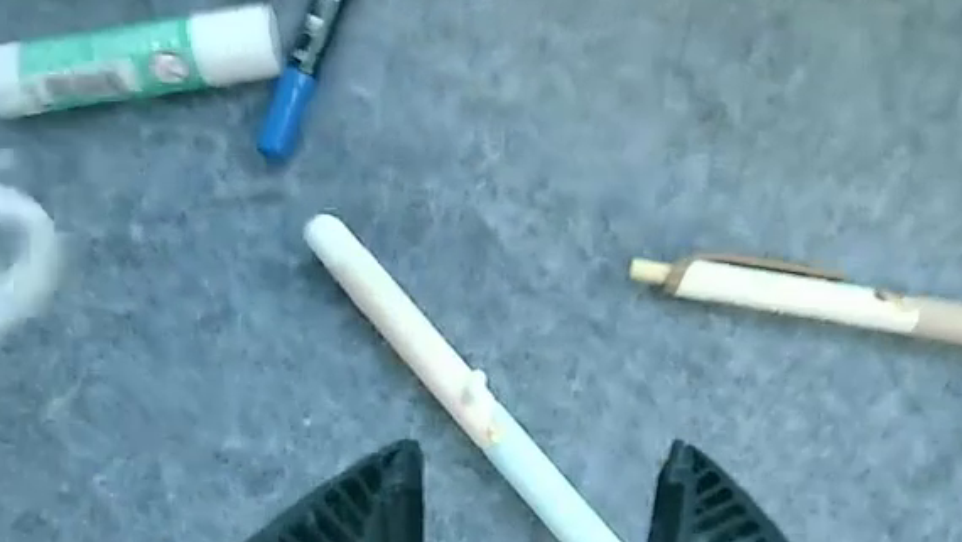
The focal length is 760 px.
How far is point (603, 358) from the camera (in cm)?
21.2
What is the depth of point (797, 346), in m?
0.214
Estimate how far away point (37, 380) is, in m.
0.208
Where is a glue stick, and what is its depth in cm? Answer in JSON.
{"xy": [130, 63], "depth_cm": 20.9}
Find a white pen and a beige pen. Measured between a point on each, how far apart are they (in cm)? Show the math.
White pen: at (476, 409), depth ~ 20.3 cm
Beige pen: at (822, 298), depth ~ 21.0 cm
Difference across the image ~ 10.0 cm
Depth difference = 21.0 - 20.3 = 0.7 cm
Total distance = sqrt(difference across the image**2 + depth difference**2) = sqrt(10.0**2 + 0.7**2) = 10.0 cm
